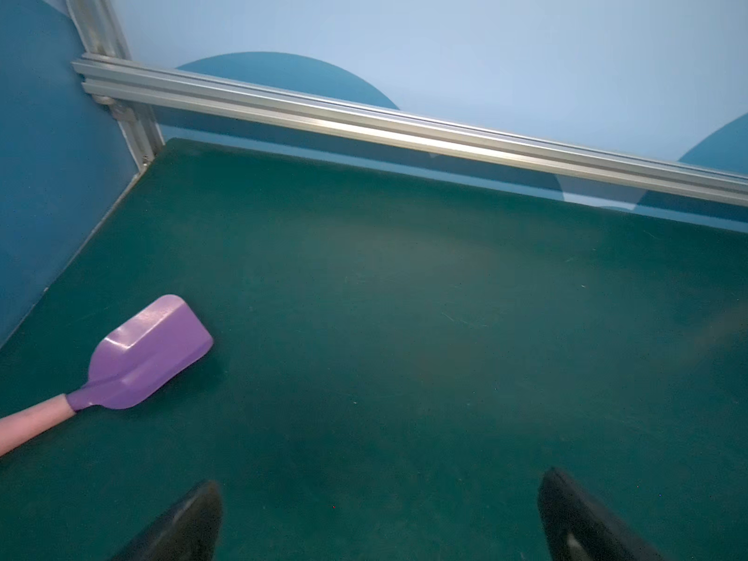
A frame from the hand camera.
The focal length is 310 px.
The purple scoop is approximately 61 millimetres in width.
